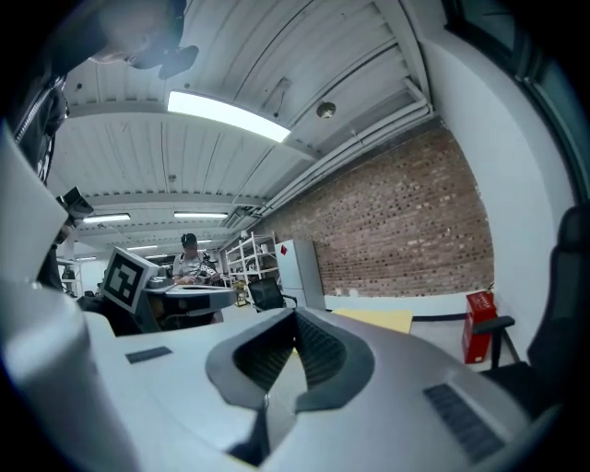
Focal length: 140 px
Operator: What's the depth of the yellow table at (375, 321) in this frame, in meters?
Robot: About 0.728 meters from the camera.
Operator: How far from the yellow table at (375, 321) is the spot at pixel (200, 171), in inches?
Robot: Somewhere around 115.4 inches.
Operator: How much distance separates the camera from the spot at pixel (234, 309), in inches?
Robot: The spot at pixel (234, 309) sits about 147.7 inches away.
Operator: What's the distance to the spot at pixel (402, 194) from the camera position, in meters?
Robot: It's about 1.525 meters away.
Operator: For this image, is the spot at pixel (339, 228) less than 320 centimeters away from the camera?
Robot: Yes.
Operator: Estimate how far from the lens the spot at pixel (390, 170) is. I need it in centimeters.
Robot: 159.4 centimeters, roughly.
